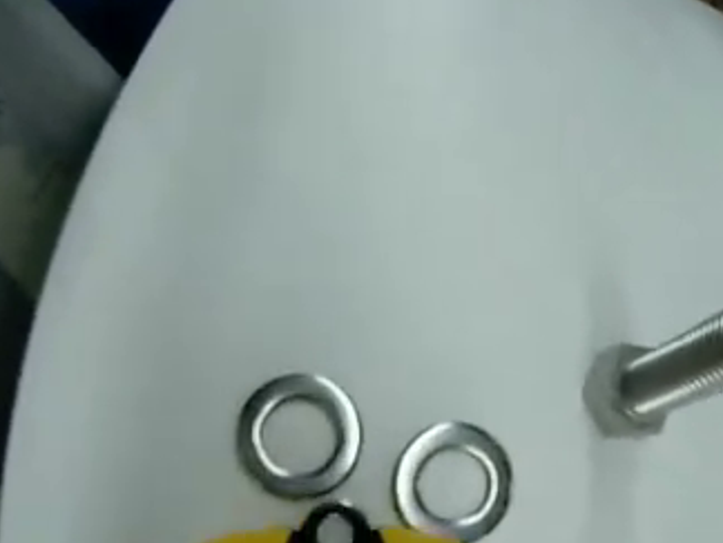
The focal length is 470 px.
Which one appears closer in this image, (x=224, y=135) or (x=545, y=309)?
(x=545, y=309)

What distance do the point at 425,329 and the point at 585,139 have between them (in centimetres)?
12.4

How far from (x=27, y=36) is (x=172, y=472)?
181 mm

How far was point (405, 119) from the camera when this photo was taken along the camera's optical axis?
18.6cm

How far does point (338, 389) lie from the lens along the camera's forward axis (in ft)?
0.440

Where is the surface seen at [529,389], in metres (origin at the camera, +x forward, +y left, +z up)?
(0.139, -0.054, -0.036)

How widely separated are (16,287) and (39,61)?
0.106m

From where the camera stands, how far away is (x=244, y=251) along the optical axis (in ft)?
0.502

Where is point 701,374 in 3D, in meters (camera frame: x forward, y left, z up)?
(0.096, -0.088, -0.023)

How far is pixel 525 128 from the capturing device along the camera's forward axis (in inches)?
7.50

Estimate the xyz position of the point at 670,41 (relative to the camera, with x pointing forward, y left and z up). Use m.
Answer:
(0.258, -0.226, 0.172)

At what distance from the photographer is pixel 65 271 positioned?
14.5 centimetres

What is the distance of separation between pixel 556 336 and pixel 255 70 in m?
0.164

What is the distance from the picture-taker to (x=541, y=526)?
0.394ft

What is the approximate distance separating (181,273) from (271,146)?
6.0 cm

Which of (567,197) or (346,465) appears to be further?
(567,197)

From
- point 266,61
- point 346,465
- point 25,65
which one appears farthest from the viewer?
point 266,61

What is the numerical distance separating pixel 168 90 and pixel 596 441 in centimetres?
21.6

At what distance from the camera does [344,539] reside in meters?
0.115

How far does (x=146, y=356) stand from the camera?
0.134m

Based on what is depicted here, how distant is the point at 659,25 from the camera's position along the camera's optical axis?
10.49 inches

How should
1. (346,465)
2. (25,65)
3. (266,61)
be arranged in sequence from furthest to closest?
1. (266,61)
2. (25,65)
3. (346,465)

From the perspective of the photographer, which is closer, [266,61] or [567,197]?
[567,197]
